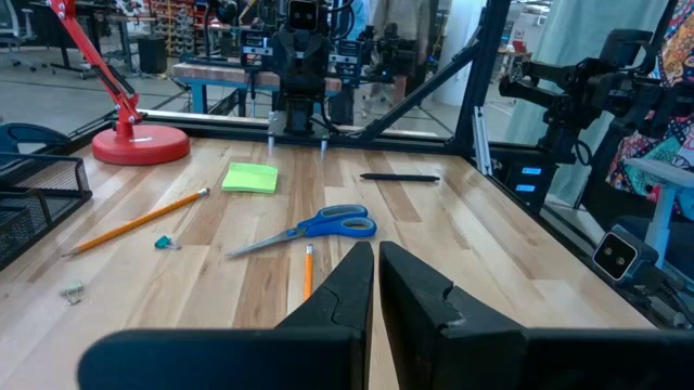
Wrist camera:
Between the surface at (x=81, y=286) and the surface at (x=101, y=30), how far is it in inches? 252 inches
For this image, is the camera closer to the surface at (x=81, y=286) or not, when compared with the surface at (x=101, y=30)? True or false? True
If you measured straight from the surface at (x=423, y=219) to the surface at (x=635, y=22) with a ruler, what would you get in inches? 108 inches
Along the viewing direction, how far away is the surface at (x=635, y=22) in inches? 89 inches
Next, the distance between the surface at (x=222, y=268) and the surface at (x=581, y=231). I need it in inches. 106 inches
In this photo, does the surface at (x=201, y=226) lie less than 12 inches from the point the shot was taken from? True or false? False
